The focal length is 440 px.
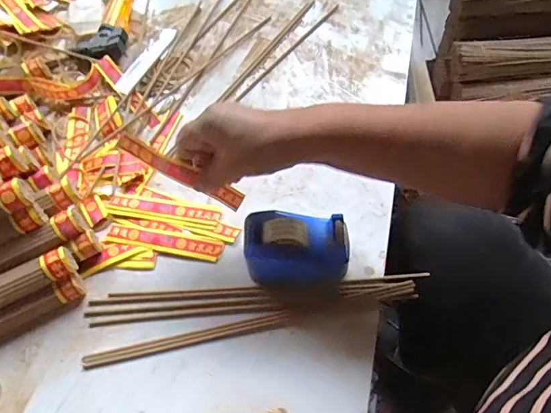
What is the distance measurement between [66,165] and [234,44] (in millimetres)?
259

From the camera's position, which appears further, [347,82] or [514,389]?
[347,82]

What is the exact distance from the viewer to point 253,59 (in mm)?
584

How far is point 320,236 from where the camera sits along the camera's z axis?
40.3 cm

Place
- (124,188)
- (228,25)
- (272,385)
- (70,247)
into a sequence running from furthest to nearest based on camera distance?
(228,25), (124,188), (70,247), (272,385)

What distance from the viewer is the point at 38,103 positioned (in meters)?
0.567

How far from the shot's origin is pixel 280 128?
1.146 ft

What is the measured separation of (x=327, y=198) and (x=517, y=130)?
8.30 inches

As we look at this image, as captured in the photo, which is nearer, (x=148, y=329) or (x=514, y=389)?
(x=514, y=389)

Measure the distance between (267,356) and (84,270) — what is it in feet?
0.672

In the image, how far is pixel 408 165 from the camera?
342 millimetres

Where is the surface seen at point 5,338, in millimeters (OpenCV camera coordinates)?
(-256, 127, 421)

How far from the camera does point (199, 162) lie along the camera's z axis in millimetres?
411

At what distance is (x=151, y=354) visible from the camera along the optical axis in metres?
0.407

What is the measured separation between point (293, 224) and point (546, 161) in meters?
0.204

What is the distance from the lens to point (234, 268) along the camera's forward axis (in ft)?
1.456

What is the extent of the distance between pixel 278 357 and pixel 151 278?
0.151 meters

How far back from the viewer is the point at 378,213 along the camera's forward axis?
1.525 ft

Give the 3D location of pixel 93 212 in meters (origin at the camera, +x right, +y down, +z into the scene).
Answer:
(-0.193, 0.008, 0.483)

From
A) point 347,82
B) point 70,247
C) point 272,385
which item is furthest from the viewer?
point 347,82

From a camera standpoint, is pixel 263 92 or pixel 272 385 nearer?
pixel 272 385

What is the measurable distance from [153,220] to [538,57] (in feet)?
2.467

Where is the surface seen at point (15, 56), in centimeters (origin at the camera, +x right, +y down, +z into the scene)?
(-33.5, -19.1, 61.1)
